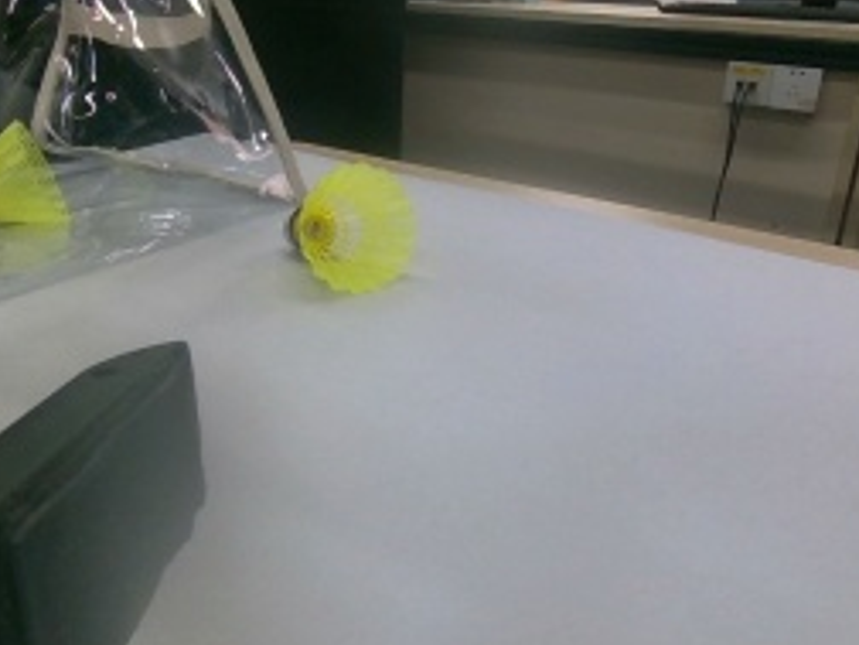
Prompt: Test: the yellow plastic shuttlecock near (352, 223) width greater than 15 cm? (yes/no)
Response: no

Prompt: Give the depth of the yellow plastic shuttlecock near (352, 223) relative to the camera.
Response: 38.6 cm

